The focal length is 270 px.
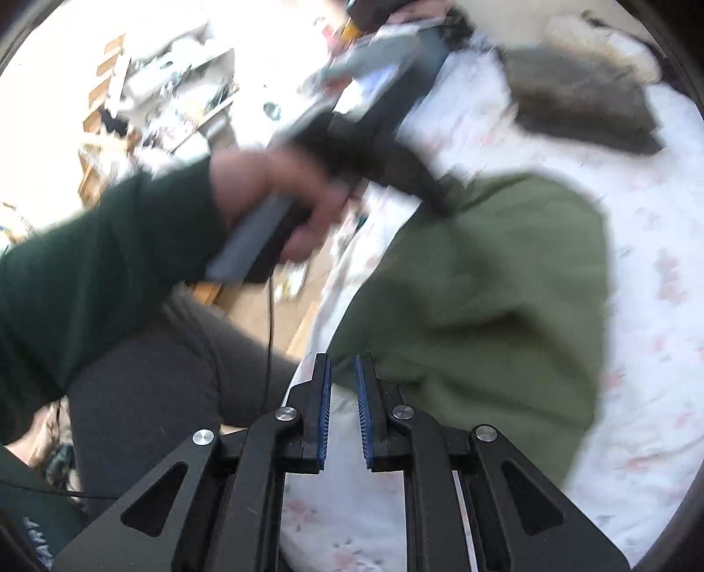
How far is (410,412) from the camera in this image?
0.260 ft

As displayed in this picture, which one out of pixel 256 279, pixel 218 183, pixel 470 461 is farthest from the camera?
pixel 256 279

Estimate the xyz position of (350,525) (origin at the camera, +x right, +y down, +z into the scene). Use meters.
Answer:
(0.006, 0.200, 0.170)

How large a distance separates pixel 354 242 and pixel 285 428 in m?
0.321

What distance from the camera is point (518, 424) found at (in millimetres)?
128

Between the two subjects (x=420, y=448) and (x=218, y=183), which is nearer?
(x=420, y=448)

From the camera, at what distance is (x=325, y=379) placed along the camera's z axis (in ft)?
0.340

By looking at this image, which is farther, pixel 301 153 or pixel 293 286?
pixel 293 286

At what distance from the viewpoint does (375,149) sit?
14.2 centimetres

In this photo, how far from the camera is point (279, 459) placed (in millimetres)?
64

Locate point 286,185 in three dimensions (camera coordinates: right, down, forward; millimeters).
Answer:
(-34, -64, 153)

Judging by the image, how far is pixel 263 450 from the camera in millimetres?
62

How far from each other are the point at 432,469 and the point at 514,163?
0.427 m

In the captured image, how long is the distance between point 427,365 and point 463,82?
800 millimetres

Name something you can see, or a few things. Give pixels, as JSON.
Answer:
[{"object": "dark green sleeve", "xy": [97, 246]}]

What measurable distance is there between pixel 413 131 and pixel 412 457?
542 millimetres

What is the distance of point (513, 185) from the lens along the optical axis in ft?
0.724

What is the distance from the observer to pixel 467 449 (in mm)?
64
